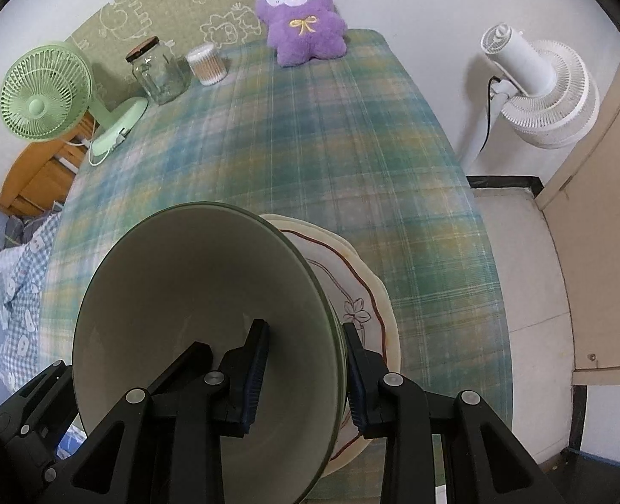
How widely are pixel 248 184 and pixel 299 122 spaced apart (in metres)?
0.107

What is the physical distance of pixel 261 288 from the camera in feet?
0.355

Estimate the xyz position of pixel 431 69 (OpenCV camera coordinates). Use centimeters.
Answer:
(30.9, -46.4, 49.3)

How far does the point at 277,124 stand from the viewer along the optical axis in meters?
0.310

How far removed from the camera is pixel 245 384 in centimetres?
7.3

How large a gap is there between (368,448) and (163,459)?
6.91 inches

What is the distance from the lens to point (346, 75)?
33.1cm

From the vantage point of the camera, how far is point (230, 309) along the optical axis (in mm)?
122

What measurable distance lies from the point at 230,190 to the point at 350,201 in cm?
13.3

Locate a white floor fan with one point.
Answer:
(547,95)

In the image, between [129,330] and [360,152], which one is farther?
[360,152]

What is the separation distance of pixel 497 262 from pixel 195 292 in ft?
3.679

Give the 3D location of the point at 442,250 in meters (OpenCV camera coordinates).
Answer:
(0.119, -0.003, 0.215)

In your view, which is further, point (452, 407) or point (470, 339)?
point (470, 339)

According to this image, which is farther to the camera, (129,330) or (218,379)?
(129,330)

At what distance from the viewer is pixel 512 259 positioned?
864mm

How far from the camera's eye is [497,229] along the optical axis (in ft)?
3.022

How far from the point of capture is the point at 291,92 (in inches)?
13.15
